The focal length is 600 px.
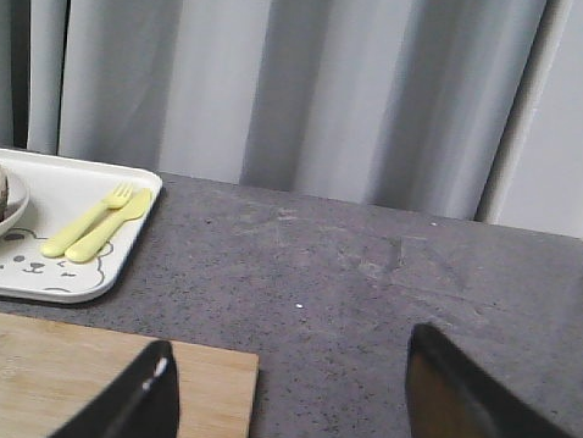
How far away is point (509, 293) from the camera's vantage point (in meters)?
0.593

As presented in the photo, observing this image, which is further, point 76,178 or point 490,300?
point 76,178

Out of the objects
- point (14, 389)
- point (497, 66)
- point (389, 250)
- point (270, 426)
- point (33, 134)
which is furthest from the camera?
point (33, 134)

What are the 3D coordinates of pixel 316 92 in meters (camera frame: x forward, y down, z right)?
(0.712, -0.151, 0.030)

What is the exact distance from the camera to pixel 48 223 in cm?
56.6

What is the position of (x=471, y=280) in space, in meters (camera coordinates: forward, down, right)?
(0.604, 0.061, 0.180)

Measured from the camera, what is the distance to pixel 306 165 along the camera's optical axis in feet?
2.456

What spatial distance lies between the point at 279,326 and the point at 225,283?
0.072 m

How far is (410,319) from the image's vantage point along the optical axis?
0.524 metres

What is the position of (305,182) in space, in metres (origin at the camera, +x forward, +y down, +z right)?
(0.758, -0.046, 0.018)

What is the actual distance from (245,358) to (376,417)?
97 mm

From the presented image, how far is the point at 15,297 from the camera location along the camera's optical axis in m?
0.462

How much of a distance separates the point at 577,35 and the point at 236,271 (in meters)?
0.439

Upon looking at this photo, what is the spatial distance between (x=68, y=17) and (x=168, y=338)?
420 millimetres

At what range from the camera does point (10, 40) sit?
0.700m

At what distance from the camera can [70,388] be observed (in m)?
0.366

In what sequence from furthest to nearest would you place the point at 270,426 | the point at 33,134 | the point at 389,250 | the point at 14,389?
the point at 33,134 > the point at 389,250 > the point at 270,426 > the point at 14,389

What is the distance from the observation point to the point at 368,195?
0.759 metres

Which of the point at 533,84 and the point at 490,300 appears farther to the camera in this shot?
the point at 533,84

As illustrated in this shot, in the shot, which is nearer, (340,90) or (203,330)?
(203,330)

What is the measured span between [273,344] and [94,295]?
0.146 meters

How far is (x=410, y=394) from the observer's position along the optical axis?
111 millimetres

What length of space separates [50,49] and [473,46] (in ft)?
1.576
